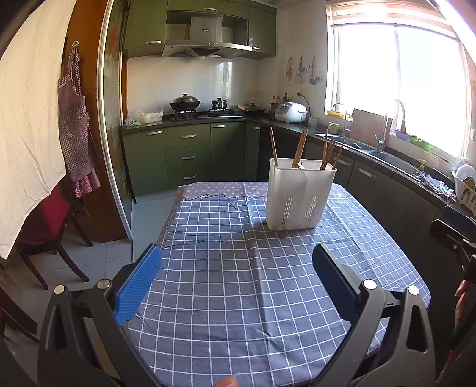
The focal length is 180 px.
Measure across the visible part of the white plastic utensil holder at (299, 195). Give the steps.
Physical size ≈ 16.5 cm
Opposite edges: (298, 229), (303, 159)
Size in the image = sqrt((303 - 298)^2 + (229 - 159)^2) = 70 px
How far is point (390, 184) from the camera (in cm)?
67.8
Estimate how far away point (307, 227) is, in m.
0.427
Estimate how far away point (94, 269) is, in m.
0.981
